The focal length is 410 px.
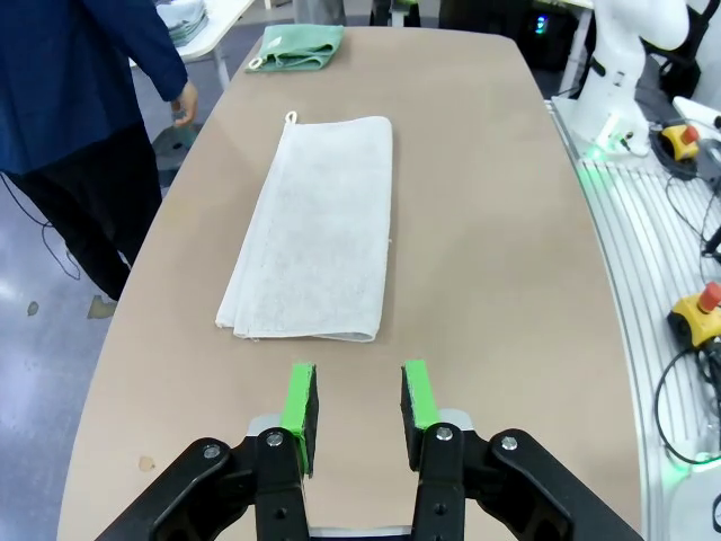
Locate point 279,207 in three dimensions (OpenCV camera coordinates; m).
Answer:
(-0.101, -0.090, 0.513)

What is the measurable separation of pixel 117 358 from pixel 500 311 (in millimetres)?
431

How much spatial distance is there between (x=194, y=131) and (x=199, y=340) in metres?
1.193

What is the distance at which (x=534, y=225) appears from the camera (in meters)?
0.485

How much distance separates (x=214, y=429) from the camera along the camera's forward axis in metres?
0.362

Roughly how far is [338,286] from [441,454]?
353 millimetres

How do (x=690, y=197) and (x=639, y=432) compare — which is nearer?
(x=639, y=432)

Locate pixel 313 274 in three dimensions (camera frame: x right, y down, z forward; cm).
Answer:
(-5.0, -0.4, 45.5)

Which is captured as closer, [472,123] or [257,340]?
[257,340]

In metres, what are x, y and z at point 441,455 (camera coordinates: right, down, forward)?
(0.021, 0.044, 0.094)

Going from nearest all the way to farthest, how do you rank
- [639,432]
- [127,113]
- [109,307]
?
[639,432] < [127,113] < [109,307]

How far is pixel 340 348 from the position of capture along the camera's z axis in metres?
0.406

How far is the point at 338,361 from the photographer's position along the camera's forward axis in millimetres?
398

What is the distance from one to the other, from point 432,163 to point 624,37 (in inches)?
20.51

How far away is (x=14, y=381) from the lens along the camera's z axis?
1.294 m

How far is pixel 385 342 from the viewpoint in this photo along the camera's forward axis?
40.9 cm

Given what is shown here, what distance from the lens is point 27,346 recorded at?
4.558 ft

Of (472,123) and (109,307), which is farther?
(109,307)

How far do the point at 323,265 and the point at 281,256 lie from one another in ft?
0.174

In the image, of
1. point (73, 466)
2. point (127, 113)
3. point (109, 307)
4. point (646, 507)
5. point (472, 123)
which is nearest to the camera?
point (73, 466)

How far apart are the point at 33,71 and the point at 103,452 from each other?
629 mm

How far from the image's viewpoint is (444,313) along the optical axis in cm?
42.3

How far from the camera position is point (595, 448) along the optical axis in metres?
0.331
